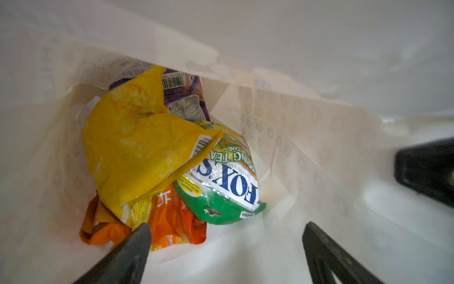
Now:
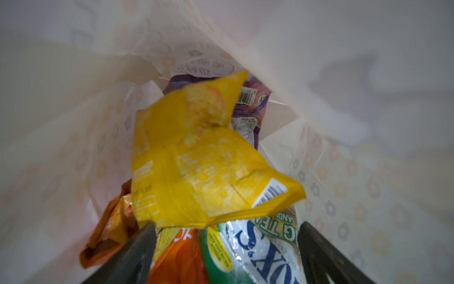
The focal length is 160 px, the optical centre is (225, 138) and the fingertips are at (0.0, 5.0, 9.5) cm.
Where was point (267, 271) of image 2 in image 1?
[226, 183]
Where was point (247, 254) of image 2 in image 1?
[208, 178]
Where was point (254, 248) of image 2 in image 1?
[212, 172]
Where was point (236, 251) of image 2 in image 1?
[200, 179]
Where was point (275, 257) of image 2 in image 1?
[228, 172]
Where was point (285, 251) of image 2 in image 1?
[234, 166]
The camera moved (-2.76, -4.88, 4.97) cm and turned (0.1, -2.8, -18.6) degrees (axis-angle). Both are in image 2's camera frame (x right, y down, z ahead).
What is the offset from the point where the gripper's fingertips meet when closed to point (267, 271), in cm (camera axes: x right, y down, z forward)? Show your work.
In image 1: (226, 183)
Lens distortion: small
With the camera's turn undone = (226, 183) rotated by (-0.1, 2.8, 18.6) degrees = (219, 182)
Parallax in y = 182 - 271 = -89 px
Pixels from centre = 182 - 138 = 44 px
Depth = (focal length * move down - pixels from centre * move ahead) / parallax = (160 * (-4.88) - 44 * 4.97) / (-89) = (-780.8 - 218.68) / (-89) = -999.48 / (-89) = 11.2 cm
Right of the camera ≈ 2.9 cm
Down from the camera ≈ 8.7 cm
From the fingertips = (right, down, depth) - fingertips = (2.9, 8.7, 11.2) - (0.0, 5.0, 9.5) = (2.9, 3.7, 1.7) cm
Is that point where the fingertips would close? no
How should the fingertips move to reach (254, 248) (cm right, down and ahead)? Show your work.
In image 1: (212, 172)
Lens distortion: small
With the camera's turn undone = (212, 172) rotated by (-0.1, 2.8, 18.6) degrees = (210, 167)
Parallax in y = 167 - 248 = -81 px
Pixels from centre = 167 - 138 = 29 px
Depth = (focal length * move down - pixels from centre * move ahead) / parallax = (160 * (-4.88) - 29 * 4.97) / (-81) = (-780.8 - 144.13) / (-81) = -924.93 / (-81) = 11.4 cm
Right of the camera ≈ 2.1 cm
Down from the camera ≈ 7.4 cm
From the fingertips = (right, down, depth) - fingertips = (2.1, 7.4, 11.4) - (0.0, 5.0, 9.5) = (2.1, 2.4, 1.9) cm
Is that point where the fingertips would close? no
